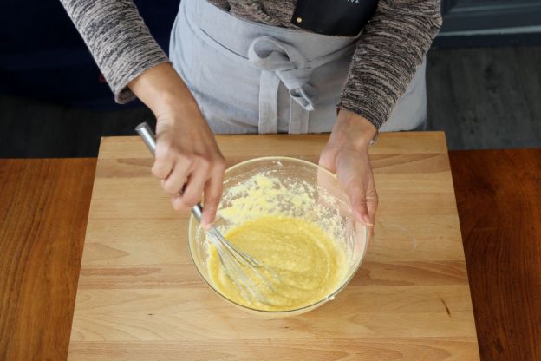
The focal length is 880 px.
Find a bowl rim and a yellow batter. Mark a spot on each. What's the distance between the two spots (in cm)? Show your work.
Bowl rim: pixel (303, 307), depth ≈ 98.0 cm
Yellow batter: pixel (287, 258), depth ≈ 108.8 cm
Gap in the image plane ≈ 4.8 cm
Depth gap = 108.8 − 98.0 = 10.8 cm
Total distance = √(gap in the image plane² + depth gap²) = √(4.8² + 10.8²) = 11.8 cm
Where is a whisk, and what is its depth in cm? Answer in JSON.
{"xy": [225, 247], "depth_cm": 108.9}
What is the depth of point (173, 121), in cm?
99.9
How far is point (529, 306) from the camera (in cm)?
112.4
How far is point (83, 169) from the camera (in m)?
1.242
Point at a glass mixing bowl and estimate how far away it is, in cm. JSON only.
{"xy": [287, 200], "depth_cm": 116.3}
